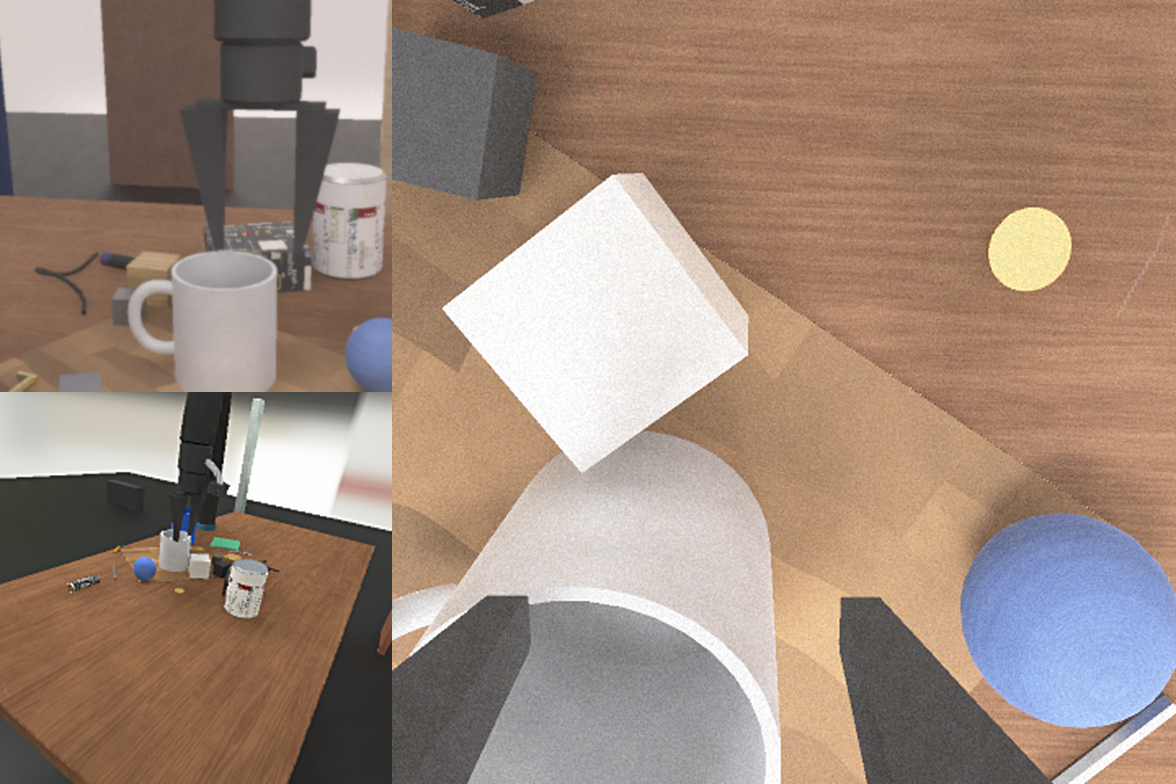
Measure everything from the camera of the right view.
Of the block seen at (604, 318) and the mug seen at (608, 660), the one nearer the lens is the block.
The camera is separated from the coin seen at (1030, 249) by 0.220 meters.
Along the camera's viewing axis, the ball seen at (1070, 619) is 0.194 meters out.
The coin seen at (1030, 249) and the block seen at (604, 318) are 0.120 meters apart.
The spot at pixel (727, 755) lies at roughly 0.192 meters from the camera.
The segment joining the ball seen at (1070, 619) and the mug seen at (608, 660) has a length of 0.139 meters.
